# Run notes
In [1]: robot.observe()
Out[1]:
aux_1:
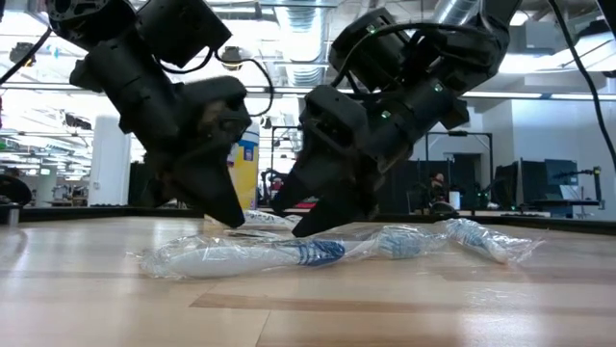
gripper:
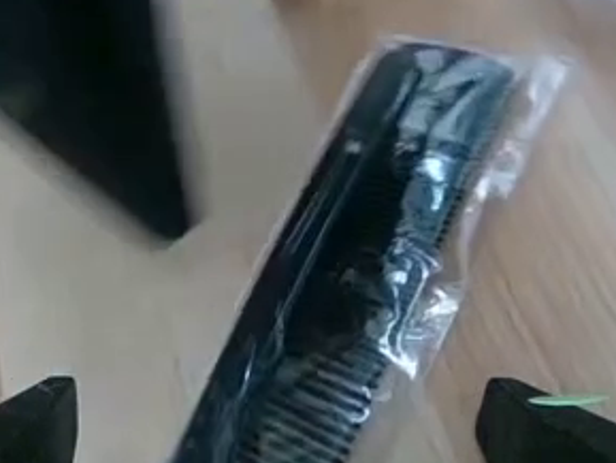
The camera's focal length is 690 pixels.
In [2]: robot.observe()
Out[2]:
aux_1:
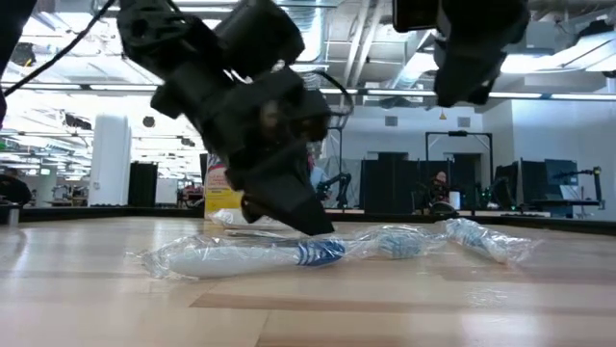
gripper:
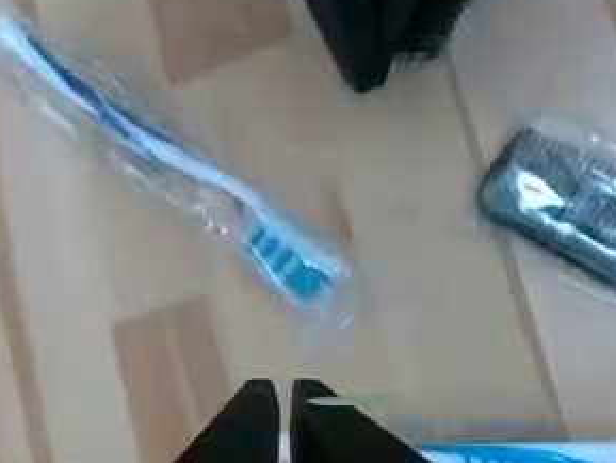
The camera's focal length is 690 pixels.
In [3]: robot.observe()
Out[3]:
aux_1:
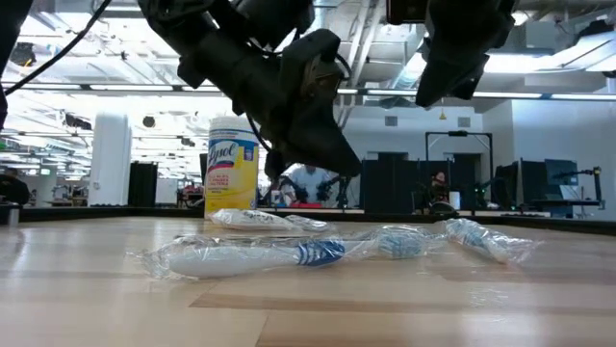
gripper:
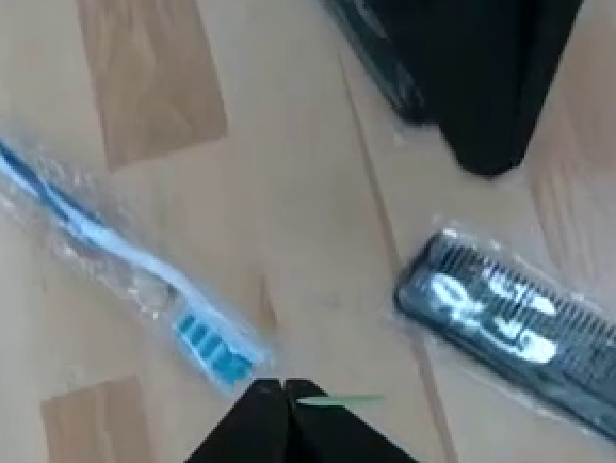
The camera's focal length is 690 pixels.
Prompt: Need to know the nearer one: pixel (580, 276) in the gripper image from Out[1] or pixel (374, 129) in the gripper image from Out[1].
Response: pixel (580, 276) in the gripper image from Out[1]

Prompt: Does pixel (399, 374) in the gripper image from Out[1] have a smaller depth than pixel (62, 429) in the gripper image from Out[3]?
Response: yes

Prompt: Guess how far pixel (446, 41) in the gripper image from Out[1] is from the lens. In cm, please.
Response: 13.0 cm

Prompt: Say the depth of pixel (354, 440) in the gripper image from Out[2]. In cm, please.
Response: 8.2 cm

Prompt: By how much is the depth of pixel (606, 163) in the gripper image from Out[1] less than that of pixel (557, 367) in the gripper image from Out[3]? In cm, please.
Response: 10.4 cm

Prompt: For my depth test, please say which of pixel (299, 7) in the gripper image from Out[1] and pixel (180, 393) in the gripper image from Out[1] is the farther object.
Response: pixel (299, 7) in the gripper image from Out[1]

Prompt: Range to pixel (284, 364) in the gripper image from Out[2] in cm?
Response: 22.1 cm

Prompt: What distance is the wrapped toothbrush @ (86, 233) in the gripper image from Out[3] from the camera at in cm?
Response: 24.3 cm

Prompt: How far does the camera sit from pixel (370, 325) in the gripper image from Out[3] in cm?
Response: 22.5 cm

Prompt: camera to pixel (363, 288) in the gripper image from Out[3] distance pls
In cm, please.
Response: 22.8 cm

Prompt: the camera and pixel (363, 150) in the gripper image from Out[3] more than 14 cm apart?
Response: yes

